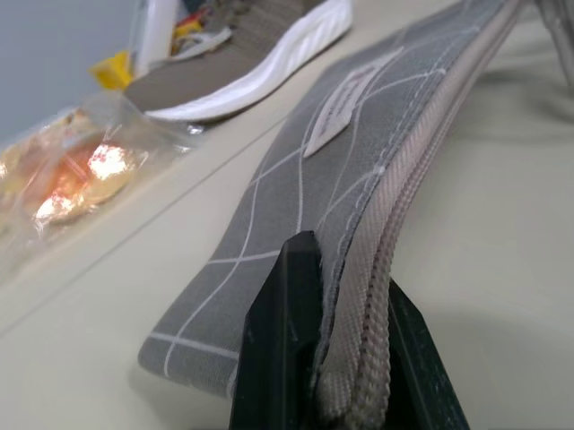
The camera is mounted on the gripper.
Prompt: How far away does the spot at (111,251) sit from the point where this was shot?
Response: 227 millimeters

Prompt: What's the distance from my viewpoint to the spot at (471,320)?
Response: 100 millimeters

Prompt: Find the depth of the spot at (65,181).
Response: 276 millimeters

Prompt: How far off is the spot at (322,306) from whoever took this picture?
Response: 62 millimeters

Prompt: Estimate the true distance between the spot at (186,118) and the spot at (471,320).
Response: 288 millimeters

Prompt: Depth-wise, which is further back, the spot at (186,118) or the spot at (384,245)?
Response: the spot at (186,118)

